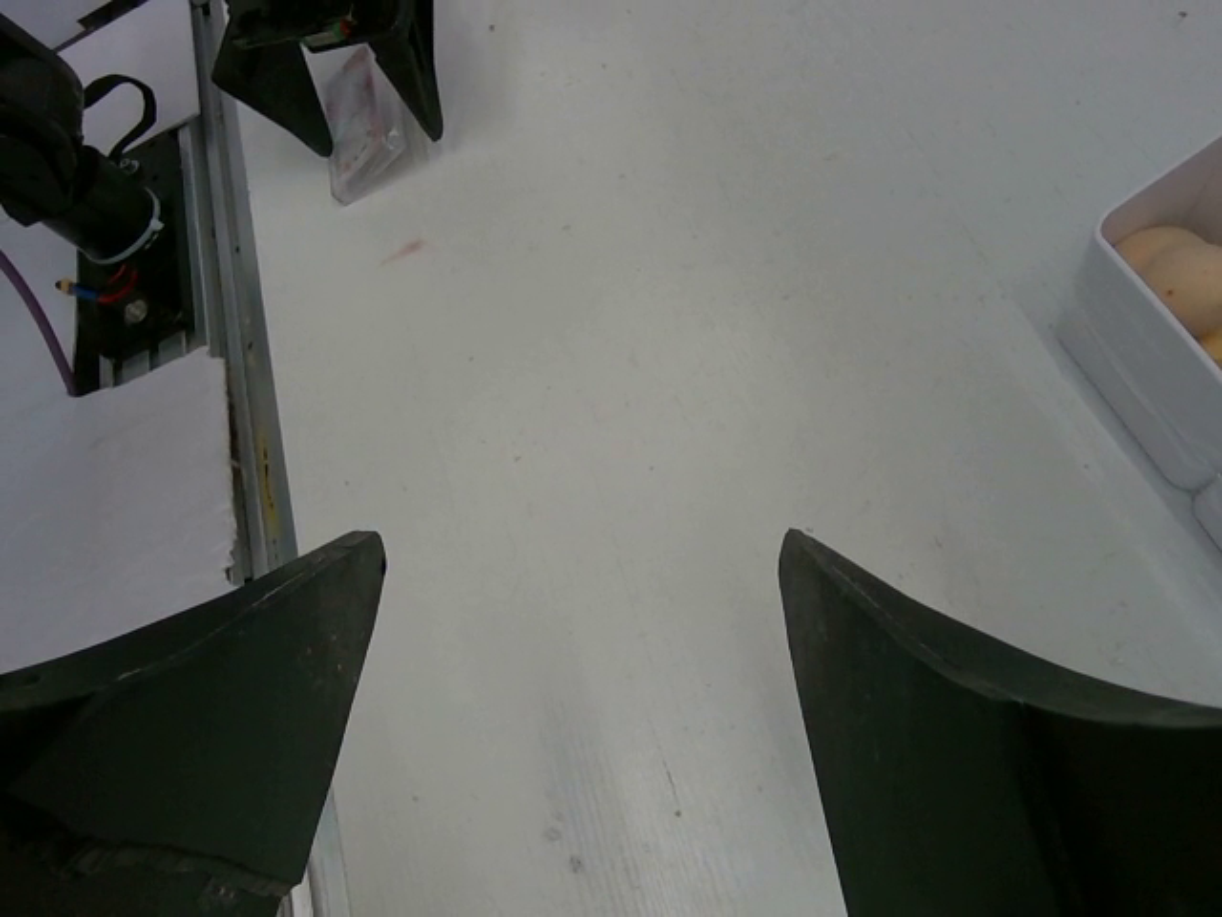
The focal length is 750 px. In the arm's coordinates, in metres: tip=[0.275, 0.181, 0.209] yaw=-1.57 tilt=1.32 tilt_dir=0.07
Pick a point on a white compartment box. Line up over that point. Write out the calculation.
White compartment box: at (1117, 333)
Going straight down, the gripper lands at: (713, 689)
Offset right in the image ≈ 0.168 m
Offset up in the image ≈ 0.119 m
Image right, in the arm's axes = (cos(yaw), sin(yaw)) = (cos(-1.57), sin(-1.57)) = (0.001, -1.000)
Image up, in the arm's axes = (-sin(yaw), cos(yaw)) = (1.000, 0.001)
Move = offset right × image right + offset up × image up = 0.168 × (0.001, -1.000) + 0.119 × (1.000, 0.001) = (0.119, -0.168) m
Goal = tip + move = (0.275, 0.181) + (0.119, -0.168) = (0.394, 0.013) m
Distance to move = √(0.119² + (-0.168)²) = 0.206 m
Lined up before the move (within 0.02 m)? 0.206 ≥ 0.02, so no
